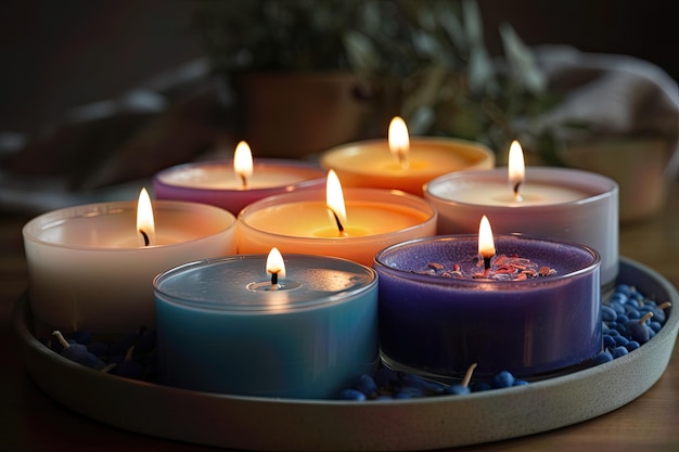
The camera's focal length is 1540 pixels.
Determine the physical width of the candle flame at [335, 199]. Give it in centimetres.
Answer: 0.7 centimeters
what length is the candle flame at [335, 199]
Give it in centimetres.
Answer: 2.4 centimeters
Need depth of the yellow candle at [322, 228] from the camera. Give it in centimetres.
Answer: 60.5 centimeters
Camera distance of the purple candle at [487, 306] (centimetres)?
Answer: 51.0 centimeters
